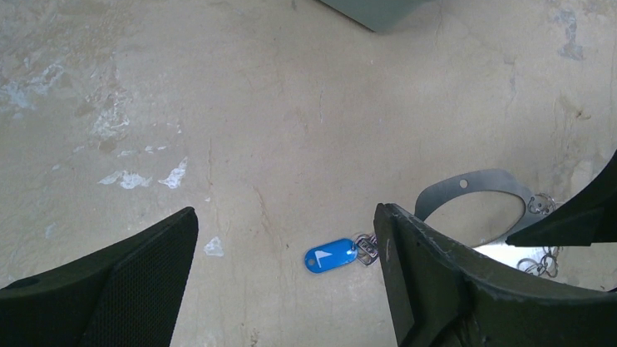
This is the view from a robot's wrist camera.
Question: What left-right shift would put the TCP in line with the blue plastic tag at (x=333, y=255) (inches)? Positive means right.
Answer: 1.1

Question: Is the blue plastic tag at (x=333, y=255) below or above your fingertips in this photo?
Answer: below

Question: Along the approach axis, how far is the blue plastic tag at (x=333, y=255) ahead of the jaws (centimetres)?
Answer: 6.1

